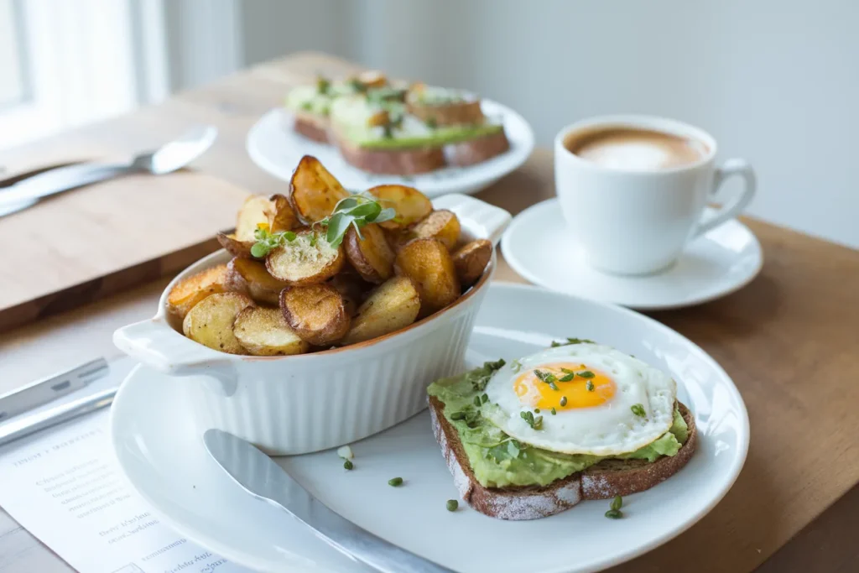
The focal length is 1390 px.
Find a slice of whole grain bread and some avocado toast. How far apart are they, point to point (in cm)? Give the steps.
Slice of whole grain bread: pixel (559, 490), depth: about 60.7 cm
Avocado toast: pixel (557, 471), depth: about 60.3 cm
Difference in the image plane: about 0.8 cm
Depth difference = 60.7 - 60.3 = 0.4 cm
Straight-line distance = sqrt(difference in the image plane^2 + depth difference^2) = sqrt(0.8^2 + 0.4^2) = 0.9 cm
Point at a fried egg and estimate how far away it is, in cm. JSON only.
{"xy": [580, 399], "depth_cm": 62.7}
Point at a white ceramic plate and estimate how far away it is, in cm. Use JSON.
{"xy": [438, 182], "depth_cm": 96.8}
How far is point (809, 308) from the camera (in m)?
0.826
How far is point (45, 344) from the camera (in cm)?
76.2
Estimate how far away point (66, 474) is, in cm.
65.4
